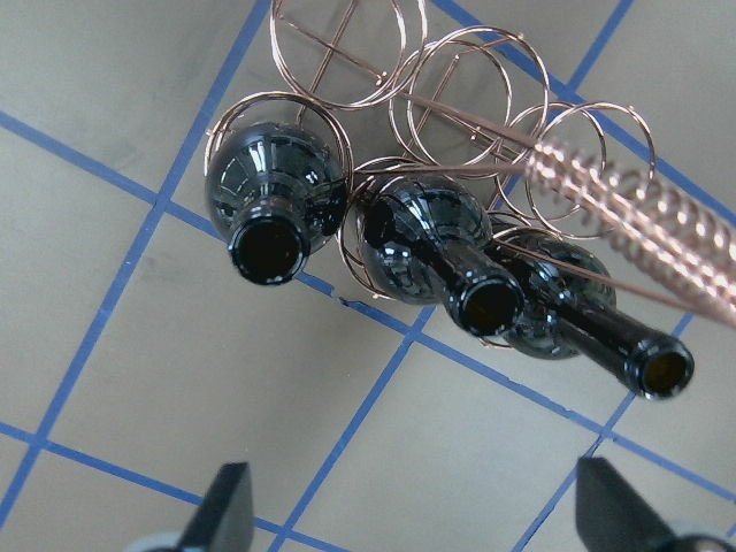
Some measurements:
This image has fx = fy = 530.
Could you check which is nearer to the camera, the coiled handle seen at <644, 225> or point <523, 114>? the coiled handle seen at <644, 225>
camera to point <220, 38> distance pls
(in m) 0.383 m
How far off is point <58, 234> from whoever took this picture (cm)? 40.7 cm
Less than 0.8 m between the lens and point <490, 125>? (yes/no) yes
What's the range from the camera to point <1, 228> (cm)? 40.0 cm
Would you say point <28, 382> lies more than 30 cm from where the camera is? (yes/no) yes
